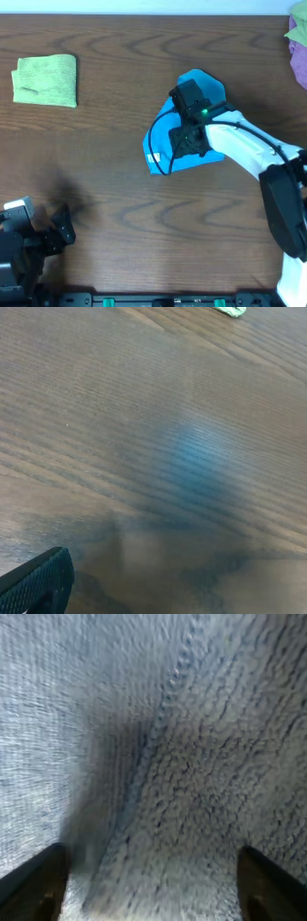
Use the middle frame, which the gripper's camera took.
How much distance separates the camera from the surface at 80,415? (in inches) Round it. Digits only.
8
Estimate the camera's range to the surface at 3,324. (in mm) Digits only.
238
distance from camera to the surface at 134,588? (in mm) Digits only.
166
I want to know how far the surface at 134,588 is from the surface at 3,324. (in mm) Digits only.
224
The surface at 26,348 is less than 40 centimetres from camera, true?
yep
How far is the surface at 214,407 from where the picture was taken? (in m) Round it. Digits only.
0.24
